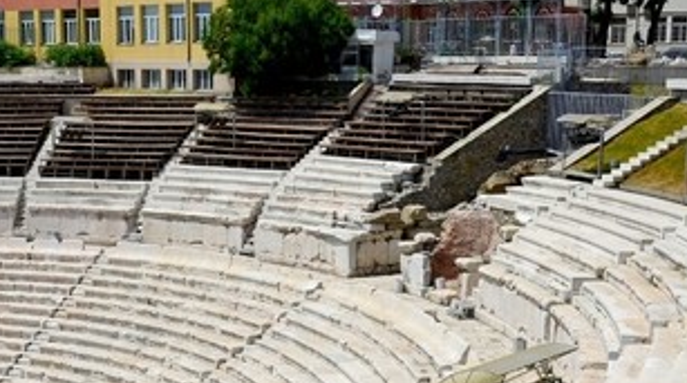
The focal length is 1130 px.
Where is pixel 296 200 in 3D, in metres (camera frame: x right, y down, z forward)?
(-1.38, 0.26, 32.81)

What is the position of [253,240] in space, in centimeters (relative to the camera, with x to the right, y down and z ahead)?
(-256, 140, 3213)

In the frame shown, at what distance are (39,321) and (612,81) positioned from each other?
18441 mm

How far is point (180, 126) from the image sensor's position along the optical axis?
127 feet

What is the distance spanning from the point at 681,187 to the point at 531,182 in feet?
17.5

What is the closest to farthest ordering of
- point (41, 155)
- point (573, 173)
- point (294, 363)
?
1. point (294, 363)
2. point (573, 173)
3. point (41, 155)

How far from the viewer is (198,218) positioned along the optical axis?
108 ft

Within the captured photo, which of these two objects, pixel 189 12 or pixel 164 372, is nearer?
pixel 164 372

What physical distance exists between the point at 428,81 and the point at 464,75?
121cm

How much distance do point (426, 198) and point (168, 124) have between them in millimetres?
11155

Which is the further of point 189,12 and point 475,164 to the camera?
point 189,12

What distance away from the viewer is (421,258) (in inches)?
1083

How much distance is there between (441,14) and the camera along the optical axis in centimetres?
4222

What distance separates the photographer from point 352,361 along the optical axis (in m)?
23.5

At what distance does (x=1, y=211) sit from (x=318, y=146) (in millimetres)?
10249

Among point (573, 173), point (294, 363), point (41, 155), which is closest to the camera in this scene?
point (294, 363)

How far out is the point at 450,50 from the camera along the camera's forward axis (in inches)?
1614

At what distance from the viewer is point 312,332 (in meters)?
25.6

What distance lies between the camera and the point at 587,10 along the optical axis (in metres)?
48.4

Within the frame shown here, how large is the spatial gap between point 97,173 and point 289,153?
21.2ft

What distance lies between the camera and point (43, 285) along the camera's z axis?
3047 cm

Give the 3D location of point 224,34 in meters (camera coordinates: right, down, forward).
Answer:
(-4.10, -5.39, 38.95)

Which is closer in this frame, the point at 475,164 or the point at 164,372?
the point at 164,372
